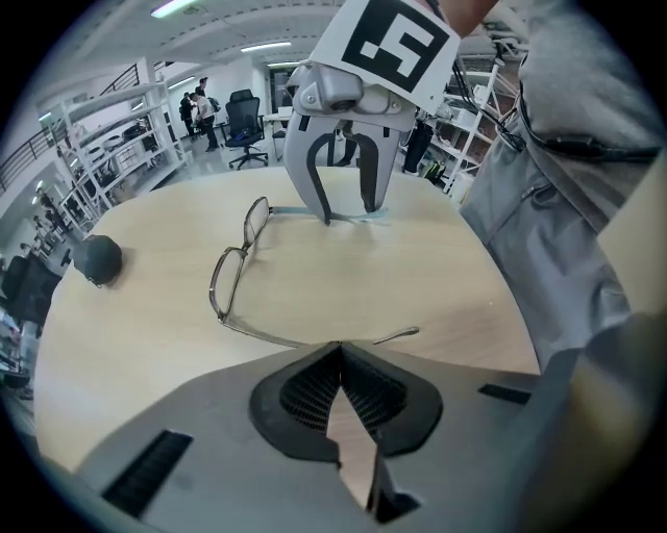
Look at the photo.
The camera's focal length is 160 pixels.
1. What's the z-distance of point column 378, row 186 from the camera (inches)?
Its depth is about 6.1 inches.
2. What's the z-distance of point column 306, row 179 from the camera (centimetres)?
Estimated at 13.4 centimetres.
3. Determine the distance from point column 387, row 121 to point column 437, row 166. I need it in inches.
Roughly 110.3 inches in a straight line.
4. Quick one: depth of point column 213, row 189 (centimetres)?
Somewhere near 24.2 centimetres.
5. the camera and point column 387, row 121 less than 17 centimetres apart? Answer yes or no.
yes
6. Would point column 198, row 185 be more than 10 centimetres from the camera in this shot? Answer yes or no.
yes
